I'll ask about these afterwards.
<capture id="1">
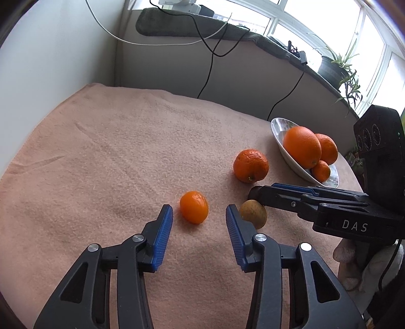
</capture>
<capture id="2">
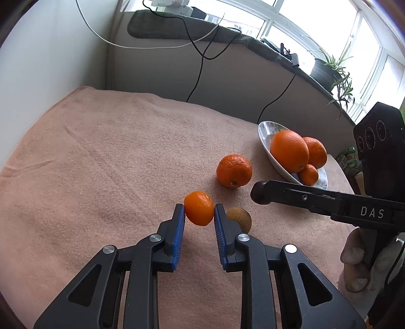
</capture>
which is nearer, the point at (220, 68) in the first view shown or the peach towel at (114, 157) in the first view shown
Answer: The closer one is the peach towel at (114, 157) in the first view shown.
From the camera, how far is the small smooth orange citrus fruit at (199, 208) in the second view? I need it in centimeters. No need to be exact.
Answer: The camera is 11 centimeters from the small smooth orange citrus fruit at (199, 208) in the second view.
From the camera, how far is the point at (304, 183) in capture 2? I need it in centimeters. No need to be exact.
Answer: It's about 21 centimeters away.
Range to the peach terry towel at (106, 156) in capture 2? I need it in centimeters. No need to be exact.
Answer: It's 15 centimeters away.
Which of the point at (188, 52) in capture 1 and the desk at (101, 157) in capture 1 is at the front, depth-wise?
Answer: The desk at (101, 157) in capture 1 is nearer.
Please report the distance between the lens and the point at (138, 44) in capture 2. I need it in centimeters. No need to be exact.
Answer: Its depth is about 28 centimeters.
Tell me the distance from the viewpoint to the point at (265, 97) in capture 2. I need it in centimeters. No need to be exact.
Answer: 41 centimeters.
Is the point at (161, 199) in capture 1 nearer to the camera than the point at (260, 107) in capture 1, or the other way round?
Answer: I'd say the point at (161, 199) in capture 1.
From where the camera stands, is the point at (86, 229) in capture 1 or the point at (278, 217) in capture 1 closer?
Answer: The point at (86, 229) in capture 1 is nearer the lens.
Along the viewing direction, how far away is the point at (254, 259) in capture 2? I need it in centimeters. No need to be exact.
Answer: Depth: 6 centimeters.
